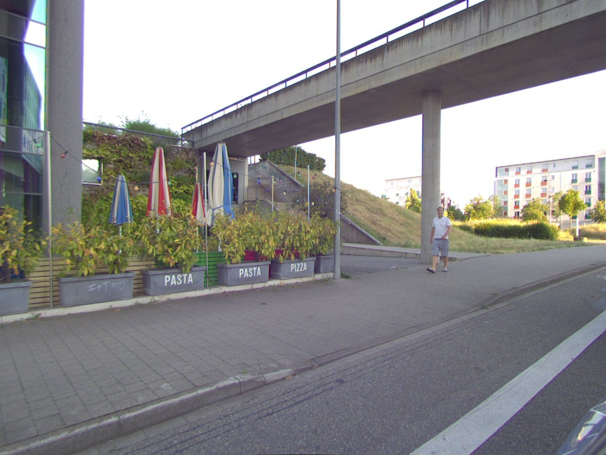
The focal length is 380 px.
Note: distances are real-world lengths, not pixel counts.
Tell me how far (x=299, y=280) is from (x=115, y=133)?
736 inches

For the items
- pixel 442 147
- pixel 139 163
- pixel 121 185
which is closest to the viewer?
pixel 442 147

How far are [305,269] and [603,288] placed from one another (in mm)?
6725

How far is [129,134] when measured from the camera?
19.0 m

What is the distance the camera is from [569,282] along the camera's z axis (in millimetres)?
9358

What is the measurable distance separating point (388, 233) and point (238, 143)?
9.83m

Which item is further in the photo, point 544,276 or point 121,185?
point 121,185

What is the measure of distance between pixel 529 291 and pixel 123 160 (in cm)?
1808

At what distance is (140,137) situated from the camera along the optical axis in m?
22.3

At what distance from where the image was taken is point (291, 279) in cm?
835

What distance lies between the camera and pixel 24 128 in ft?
39.8

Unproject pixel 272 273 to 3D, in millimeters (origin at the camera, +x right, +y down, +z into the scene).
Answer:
(-680, 987, 8441)

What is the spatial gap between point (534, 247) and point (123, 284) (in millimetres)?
19547

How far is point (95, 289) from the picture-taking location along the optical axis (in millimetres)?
5705

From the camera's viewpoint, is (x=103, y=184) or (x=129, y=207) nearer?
(x=129, y=207)

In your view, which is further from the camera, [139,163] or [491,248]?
[139,163]

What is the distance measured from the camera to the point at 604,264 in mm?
12946

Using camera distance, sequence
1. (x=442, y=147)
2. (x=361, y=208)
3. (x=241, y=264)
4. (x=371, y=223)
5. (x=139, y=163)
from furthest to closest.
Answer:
(x=361, y=208) → (x=371, y=223) → (x=139, y=163) → (x=442, y=147) → (x=241, y=264)

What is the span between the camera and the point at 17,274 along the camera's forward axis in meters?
5.47

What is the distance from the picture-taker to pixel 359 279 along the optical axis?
890 cm

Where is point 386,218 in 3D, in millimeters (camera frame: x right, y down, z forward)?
(5576, -565, 25086)

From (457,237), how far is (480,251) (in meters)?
10.5

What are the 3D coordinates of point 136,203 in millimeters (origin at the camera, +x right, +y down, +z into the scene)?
(-8509, -1183, 19205)
